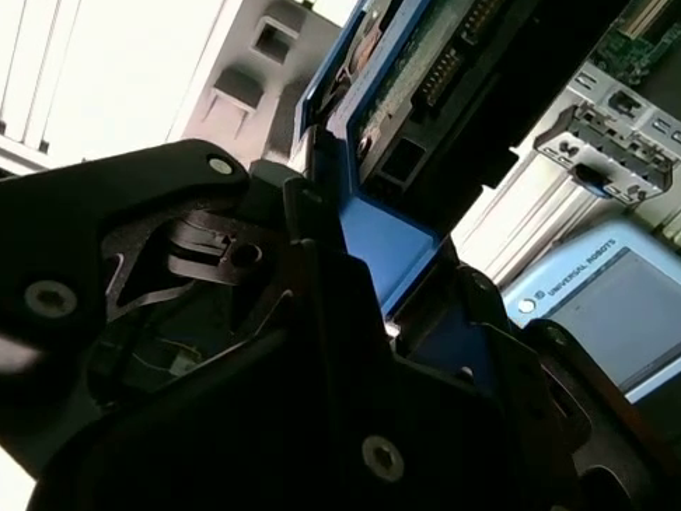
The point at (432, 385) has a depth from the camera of 9.0 cm.
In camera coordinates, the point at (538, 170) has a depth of 51.5 cm.
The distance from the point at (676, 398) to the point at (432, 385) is 221.6 cm.
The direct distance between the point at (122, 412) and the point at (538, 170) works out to 50.6 cm.
